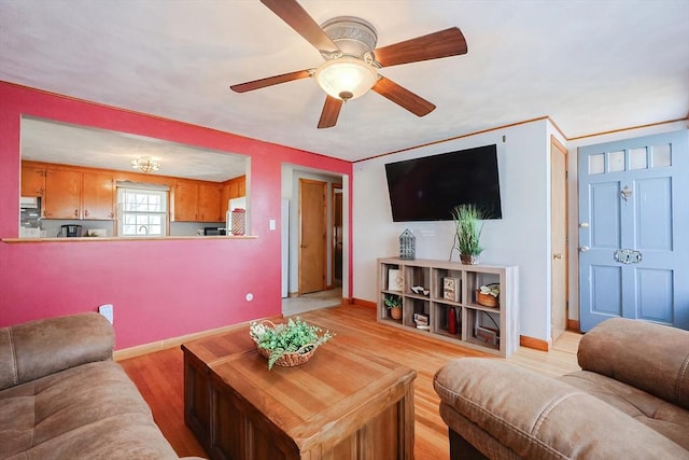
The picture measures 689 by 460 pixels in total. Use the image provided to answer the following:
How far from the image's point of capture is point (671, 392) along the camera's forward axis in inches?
43.6

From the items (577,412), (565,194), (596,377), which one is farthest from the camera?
(565,194)

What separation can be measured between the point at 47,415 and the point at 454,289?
3022 mm

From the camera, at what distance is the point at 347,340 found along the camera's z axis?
3.11 meters

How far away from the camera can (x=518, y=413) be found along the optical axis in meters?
0.75

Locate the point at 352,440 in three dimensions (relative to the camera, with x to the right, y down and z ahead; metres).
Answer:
(0.03, 0.80, 1.13)

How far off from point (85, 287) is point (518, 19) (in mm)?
3591

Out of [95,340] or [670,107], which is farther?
[670,107]

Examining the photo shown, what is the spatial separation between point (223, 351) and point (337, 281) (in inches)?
204

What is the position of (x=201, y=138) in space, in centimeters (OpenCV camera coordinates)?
(-149, -96, 313)

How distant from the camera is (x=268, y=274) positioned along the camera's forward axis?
3695mm

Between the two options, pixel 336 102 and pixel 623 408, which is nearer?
pixel 623 408

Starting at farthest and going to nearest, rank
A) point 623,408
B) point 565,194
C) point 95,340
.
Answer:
point 565,194
point 95,340
point 623,408

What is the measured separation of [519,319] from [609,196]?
63.3 inches

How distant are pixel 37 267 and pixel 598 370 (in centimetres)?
366

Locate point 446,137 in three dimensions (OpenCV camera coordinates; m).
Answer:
(1.19, -1.08, 3.49)

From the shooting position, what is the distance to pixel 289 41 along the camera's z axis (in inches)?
67.7

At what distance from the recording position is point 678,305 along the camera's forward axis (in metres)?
2.70

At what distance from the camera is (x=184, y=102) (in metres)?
2.54

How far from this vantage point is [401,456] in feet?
4.32

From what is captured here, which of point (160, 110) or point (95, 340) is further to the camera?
point (160, 110)

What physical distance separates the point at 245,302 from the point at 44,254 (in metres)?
1.78

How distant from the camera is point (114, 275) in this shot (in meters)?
2.66
